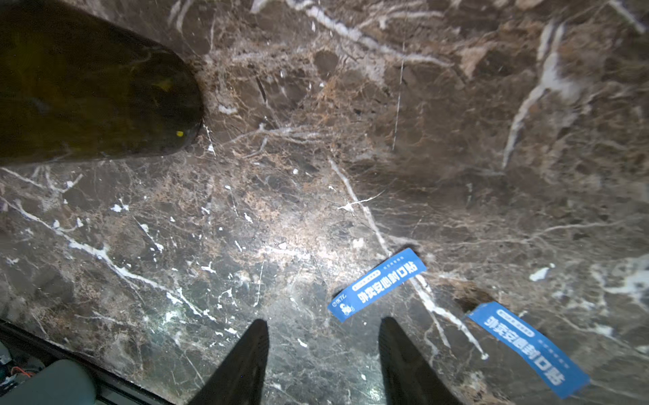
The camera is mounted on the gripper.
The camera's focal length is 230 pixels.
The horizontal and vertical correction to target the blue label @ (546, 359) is 5.6 in to the right and 2.4 in down.
